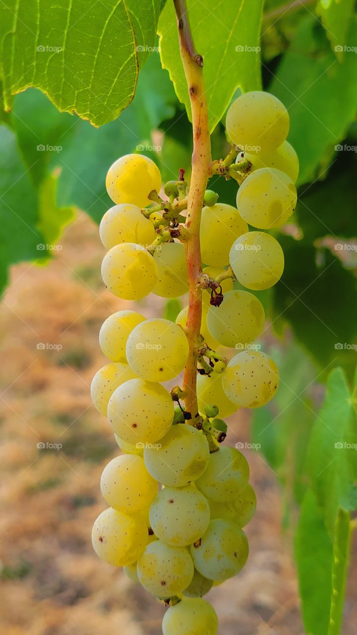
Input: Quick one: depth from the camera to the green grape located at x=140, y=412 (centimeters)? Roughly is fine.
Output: ~19 cm
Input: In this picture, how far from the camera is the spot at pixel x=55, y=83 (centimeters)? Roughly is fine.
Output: ~21 cm
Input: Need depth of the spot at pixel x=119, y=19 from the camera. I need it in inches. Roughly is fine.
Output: ~8 in
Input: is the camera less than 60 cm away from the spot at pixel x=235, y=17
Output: Yes
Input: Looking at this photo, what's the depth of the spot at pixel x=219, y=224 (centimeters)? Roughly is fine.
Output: ~21 cm
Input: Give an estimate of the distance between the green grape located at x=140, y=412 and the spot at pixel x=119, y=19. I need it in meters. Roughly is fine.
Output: ~0.08 m
